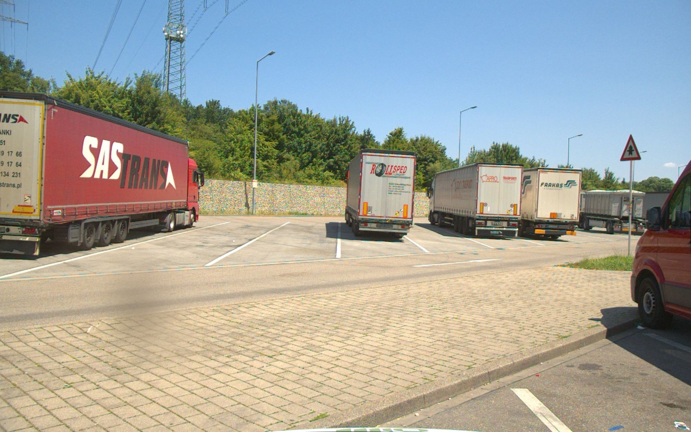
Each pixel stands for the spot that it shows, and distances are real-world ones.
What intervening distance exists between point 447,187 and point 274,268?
89.4 feet

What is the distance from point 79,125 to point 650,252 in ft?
48.3

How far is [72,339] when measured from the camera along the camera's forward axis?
5.99 meters

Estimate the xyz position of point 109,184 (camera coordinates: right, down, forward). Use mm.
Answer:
(-7767, -874, 18722)

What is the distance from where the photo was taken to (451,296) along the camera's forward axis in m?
9.60

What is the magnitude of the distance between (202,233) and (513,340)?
21.4m

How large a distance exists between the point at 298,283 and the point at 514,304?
4.54 metres

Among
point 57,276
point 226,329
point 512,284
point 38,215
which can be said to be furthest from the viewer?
point 38,215

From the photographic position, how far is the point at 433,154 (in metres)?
71.3

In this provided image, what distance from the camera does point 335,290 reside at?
9640 mm

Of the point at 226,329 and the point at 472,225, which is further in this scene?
the point at 472,225

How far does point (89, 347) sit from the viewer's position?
571 centimetres

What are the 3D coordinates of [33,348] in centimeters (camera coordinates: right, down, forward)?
(-304, 124, 557)

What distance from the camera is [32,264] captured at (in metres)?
14.2

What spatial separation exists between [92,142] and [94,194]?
151 centimetres

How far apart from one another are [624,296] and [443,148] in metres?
64.6

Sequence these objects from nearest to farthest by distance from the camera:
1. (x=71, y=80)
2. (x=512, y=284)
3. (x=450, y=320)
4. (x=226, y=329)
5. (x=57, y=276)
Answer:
(x=226, y=329), (x=450, y=320), (x=512, y=284), (x=57, y=276), (x=71, y=80)

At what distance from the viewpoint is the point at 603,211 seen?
156 ft

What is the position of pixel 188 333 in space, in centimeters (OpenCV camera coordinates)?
(-178, 126, 635)

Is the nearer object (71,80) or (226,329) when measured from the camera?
(226,329)

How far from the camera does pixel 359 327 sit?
6950 mm

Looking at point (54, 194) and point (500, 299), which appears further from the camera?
point (54, 194)

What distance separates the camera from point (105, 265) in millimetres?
14626
